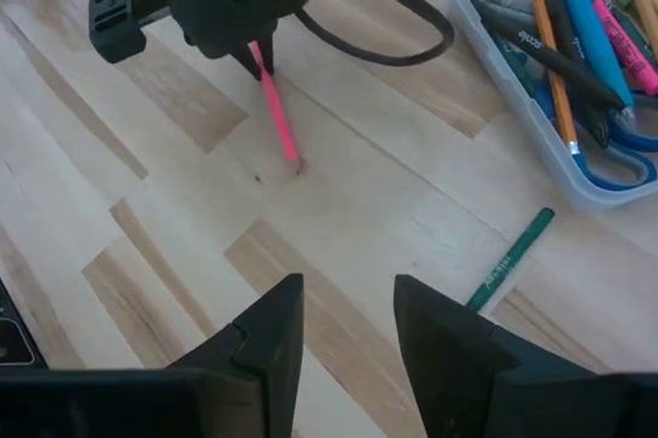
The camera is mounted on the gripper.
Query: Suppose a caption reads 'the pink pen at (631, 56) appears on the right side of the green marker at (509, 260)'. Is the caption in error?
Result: No.
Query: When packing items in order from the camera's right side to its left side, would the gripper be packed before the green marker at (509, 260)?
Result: No.
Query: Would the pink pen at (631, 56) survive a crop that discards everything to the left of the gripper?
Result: Yes.
